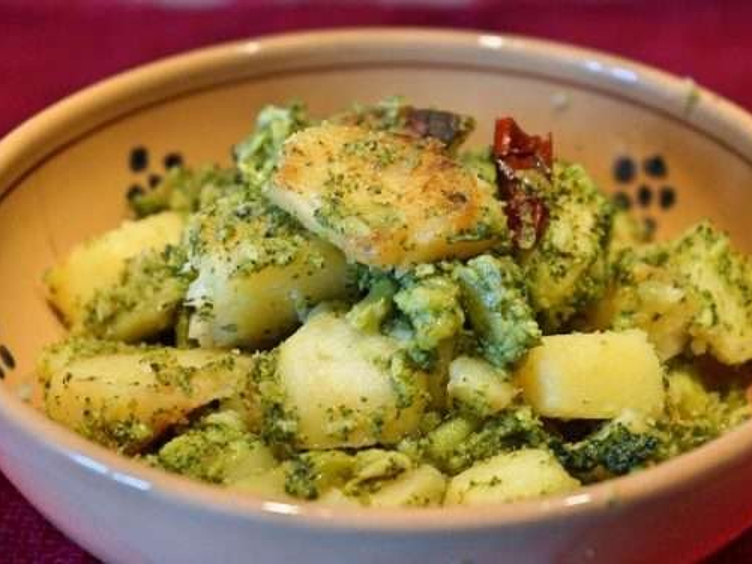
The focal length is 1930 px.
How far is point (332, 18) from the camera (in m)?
0.573
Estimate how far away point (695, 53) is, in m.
0.554
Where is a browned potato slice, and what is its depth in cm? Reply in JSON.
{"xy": [386, 195], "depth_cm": 36.3}
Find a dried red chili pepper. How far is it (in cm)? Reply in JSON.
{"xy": [514, 188], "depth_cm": 38.7}
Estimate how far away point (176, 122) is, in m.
0.450
